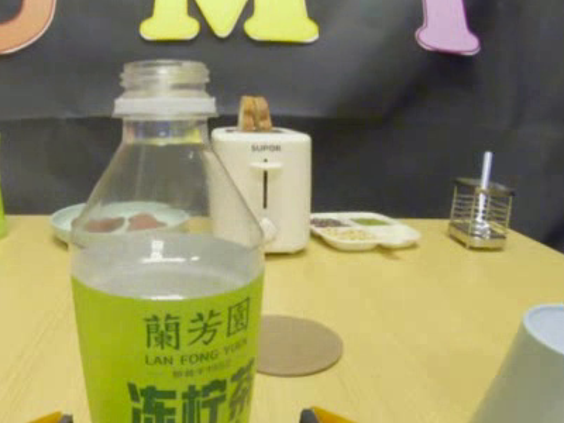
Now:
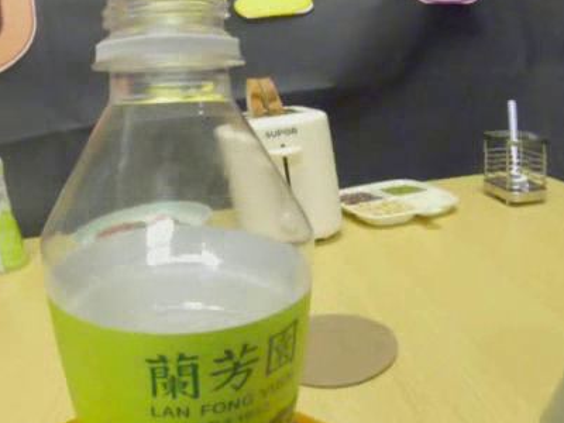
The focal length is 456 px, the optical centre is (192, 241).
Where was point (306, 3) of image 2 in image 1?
[312, 33]
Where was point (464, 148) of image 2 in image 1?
[436, 193]
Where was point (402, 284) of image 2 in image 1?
[354, 299]
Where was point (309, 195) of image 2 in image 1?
[281, 210]
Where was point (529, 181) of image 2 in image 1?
[491, 229]
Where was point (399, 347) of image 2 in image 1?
[344, 351]
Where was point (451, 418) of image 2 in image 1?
[385, 413]
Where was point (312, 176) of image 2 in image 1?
[287, 194]
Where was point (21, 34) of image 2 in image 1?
[38, 20]
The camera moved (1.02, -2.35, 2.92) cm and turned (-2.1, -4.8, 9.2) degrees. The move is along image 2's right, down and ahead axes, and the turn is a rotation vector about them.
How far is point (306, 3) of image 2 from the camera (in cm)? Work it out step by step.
In image 1: (312, 33)
Lens distortion: too large to triangulate
Depth by eye ≈ 68.5 cm
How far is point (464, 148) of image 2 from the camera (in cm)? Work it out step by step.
In image 1: (436, 193)
Lens distortion: too large to triangulate
Depth by eye ≈ 74.9 cm
